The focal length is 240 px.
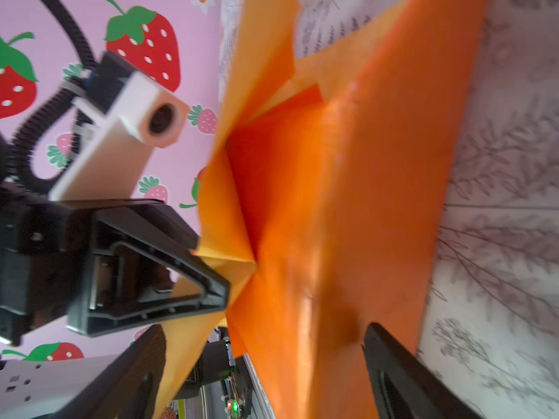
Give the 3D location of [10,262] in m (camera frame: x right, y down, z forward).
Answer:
(-0.125, 0.023, 0.102)

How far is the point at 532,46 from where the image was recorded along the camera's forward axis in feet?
0.302

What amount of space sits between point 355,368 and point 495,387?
0.056m

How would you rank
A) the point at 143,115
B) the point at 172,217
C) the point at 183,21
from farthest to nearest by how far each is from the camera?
the point at 183,21, the point at 172,217, the point at 143,115

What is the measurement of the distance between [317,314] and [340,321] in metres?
0.012

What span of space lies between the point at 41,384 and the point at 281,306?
15.84 inches

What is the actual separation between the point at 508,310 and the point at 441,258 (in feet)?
0.095

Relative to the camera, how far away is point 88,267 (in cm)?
11.9

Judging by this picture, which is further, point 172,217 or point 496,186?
point 172,217

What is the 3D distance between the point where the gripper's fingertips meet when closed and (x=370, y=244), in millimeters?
57

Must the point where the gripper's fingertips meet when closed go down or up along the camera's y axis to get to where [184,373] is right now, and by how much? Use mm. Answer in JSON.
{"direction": "down", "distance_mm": 41}

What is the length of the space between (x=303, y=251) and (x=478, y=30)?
0.115 m

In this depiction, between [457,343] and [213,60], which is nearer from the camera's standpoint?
[457,343]

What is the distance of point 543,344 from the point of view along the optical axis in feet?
0.304

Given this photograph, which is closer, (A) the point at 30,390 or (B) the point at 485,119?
(B) the point at 485,119

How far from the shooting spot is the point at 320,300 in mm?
94

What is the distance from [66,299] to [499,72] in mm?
231

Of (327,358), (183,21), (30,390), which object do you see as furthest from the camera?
(183,21)

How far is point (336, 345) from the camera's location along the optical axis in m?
0.102

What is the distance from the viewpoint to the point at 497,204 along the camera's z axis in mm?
103

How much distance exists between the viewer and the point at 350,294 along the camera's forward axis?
101 millimetres

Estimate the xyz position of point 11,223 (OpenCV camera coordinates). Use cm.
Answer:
(-12.2, 0.6, 10.0)

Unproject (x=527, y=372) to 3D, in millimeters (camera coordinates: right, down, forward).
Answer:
(94, 58, 97)

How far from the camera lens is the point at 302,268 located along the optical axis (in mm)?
98

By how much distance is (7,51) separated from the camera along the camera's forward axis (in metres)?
0.448

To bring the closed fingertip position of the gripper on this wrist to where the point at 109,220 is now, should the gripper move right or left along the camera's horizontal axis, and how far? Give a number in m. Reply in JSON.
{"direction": "left", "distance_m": 0.082}

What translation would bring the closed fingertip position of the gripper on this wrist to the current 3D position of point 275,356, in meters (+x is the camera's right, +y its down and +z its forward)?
(0.004, 0.022, 0.026)
